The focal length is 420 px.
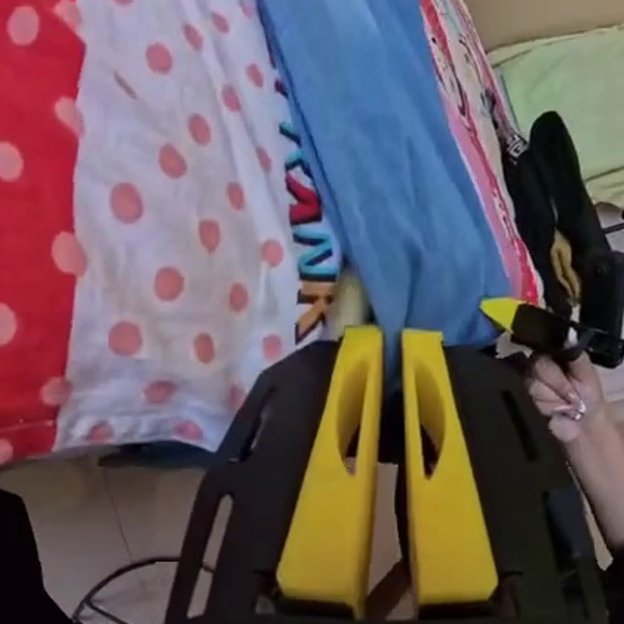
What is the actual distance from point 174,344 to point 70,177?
0.049 meters

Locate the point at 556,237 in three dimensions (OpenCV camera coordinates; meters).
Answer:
(0.447, -0.145, 0.680)

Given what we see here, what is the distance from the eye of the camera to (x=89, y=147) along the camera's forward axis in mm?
84

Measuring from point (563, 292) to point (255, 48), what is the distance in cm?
77.2

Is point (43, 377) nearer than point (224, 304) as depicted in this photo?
Yes

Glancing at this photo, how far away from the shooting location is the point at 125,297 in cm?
9.5

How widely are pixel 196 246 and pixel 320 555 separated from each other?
0.268 feet

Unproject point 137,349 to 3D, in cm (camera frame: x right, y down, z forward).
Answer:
(-4.3, 0.8, 9.9)

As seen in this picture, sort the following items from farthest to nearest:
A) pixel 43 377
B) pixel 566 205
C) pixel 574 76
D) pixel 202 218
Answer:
pixel 574 76 > pixel 566 205 > pixel 202 218 > pixel 43 377

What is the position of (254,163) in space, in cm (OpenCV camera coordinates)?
(-2.0, -4.8, 13.5)

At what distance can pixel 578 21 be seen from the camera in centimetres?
161.2

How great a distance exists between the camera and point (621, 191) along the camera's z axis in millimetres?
1775

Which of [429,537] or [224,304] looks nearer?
[429,537]

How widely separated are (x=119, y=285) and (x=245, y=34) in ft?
0.353

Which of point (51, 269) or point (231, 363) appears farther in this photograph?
point (231, 363)

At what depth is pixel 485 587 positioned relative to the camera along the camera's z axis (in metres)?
0.054

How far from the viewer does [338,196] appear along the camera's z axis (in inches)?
6.46

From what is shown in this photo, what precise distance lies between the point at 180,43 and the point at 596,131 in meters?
2.313

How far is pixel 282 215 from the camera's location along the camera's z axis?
145 millimetres

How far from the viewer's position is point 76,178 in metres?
0.082

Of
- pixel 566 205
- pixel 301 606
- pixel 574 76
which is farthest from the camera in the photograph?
pixel 574 76

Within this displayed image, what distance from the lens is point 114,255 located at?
3.59 inches

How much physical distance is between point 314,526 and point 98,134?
93mm
